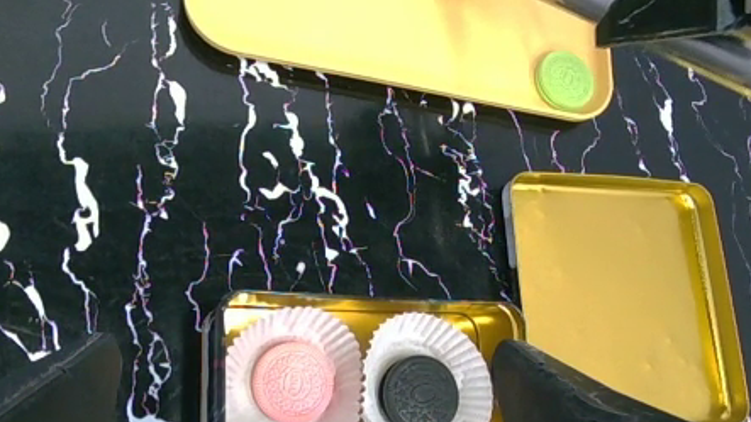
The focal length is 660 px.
[request] After rotating the picture half a turn, is the black cookie near (419, 392) on the left or right of the pink cookie near (290, 373)? Answer in JSON.
[reply] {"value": "left"}
[request] With x increasing to the right across the image, is the x-coordinate of the pink cookie near (290, 373) greater than that of the black cookie near (419, 392)? Answer in JSON.
[reply] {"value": "no"}
